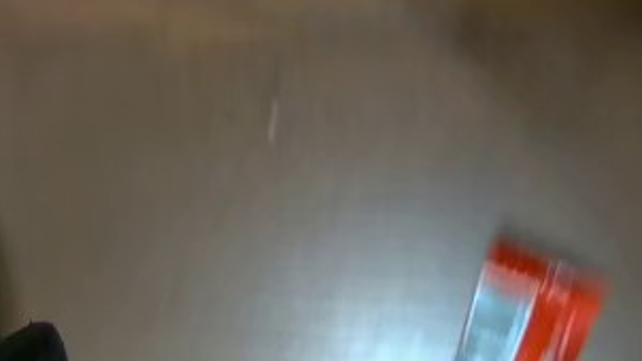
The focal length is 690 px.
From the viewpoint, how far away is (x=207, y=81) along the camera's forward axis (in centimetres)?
21.6

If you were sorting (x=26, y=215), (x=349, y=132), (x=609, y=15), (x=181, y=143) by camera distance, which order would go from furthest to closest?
(x=26, y=215)
(x=181, y=143)
(x=349, y=132)
(x=609, y=15)

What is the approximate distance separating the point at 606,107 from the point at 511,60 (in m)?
0.028

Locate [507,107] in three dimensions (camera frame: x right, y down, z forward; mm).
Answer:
(51, -20, 184)

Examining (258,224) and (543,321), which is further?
(258,224)

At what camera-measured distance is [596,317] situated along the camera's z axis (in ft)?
0.596

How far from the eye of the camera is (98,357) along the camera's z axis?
0.789ft

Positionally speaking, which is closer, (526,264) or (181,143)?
(526,264)

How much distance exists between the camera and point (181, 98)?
0.720ft

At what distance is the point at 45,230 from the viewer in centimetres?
24.3

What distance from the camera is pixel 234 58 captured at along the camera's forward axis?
0.694 feet

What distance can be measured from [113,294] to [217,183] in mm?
53

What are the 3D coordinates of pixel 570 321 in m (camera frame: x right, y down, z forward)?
(0.067, 0.038, 0.181)

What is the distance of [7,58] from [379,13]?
0.130 m

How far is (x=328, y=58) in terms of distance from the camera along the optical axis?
201mm

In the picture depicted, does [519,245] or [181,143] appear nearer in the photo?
[519,245]

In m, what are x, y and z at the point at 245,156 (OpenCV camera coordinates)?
(-0.022, -0.008, 0.214)

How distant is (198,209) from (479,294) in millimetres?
91

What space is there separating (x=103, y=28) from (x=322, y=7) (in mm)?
75

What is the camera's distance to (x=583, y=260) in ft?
0.596

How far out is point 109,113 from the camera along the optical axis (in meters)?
0.229

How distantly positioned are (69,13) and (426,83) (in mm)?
121

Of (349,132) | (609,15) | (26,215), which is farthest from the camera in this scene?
(26,215)
